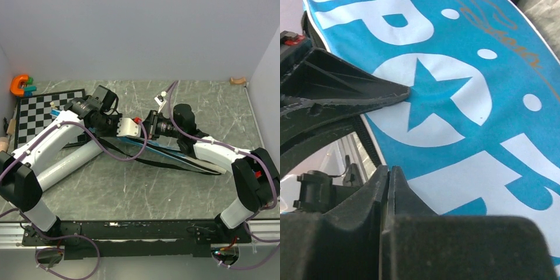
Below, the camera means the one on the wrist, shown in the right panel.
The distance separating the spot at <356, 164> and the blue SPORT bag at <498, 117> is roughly 48 centimeters.
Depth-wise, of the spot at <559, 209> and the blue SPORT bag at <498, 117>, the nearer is the spot at <559, 209>.
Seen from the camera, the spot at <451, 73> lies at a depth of 21 centimeters.
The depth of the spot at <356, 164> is 62 centimeters.
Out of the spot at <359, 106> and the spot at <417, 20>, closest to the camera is the spot at <359, 106>.
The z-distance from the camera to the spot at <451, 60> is 22 centimeters.
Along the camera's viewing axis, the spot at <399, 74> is 20 centimeters out.
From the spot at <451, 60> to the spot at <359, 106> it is 10 centimeters.
